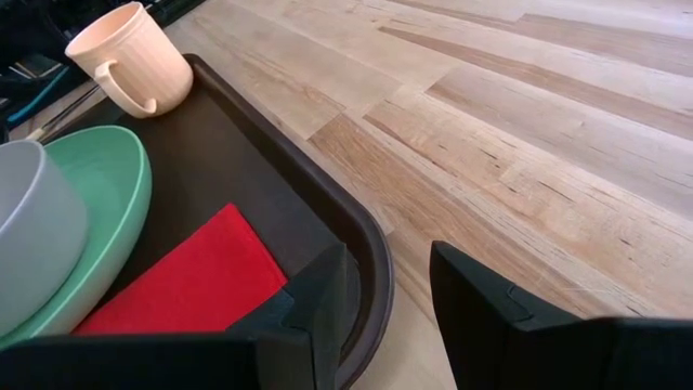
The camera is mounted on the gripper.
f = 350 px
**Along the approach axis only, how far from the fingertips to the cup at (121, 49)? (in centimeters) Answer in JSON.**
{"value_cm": 25.5}

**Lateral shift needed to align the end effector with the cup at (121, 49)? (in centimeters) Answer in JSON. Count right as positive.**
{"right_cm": -22.7}

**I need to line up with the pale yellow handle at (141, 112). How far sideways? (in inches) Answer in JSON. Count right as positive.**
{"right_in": -8.8}

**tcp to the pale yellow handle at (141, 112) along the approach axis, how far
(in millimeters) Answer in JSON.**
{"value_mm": 259}

